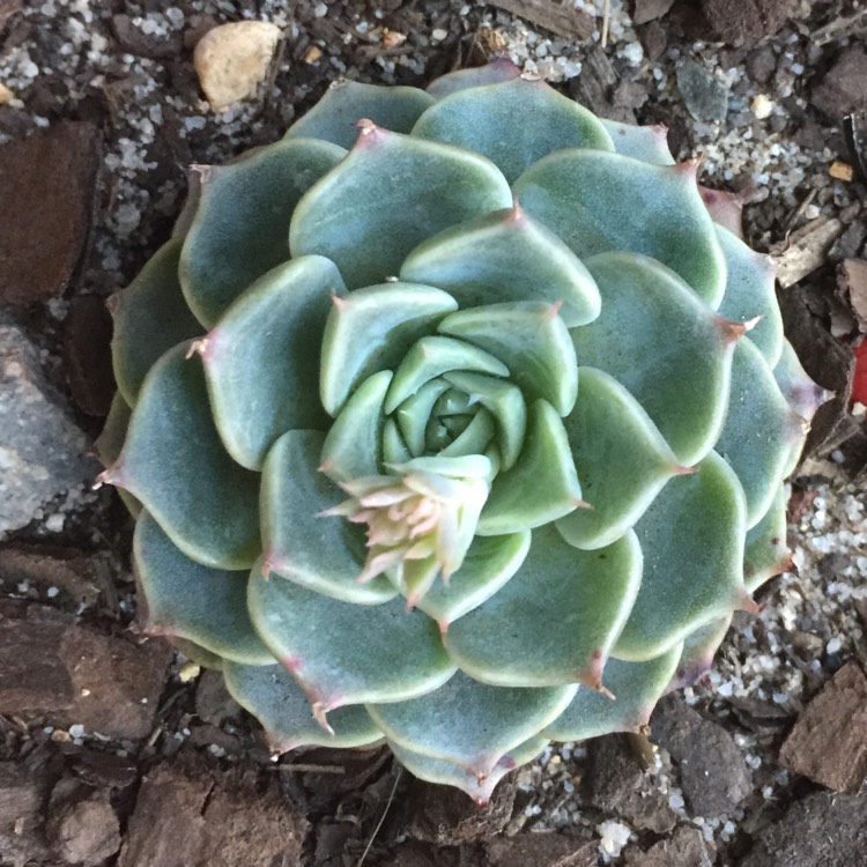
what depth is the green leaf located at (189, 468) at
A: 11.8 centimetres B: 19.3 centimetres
B
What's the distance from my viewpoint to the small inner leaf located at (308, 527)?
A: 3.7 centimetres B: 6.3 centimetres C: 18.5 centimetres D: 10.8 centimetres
C
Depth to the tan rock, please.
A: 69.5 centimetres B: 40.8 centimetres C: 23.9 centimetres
C
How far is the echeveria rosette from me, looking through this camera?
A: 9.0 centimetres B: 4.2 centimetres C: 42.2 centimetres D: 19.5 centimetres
D
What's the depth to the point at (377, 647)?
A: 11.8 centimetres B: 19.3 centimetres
B
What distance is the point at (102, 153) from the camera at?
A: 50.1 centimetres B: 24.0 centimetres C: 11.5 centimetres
B
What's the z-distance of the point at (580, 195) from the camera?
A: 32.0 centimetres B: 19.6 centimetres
B
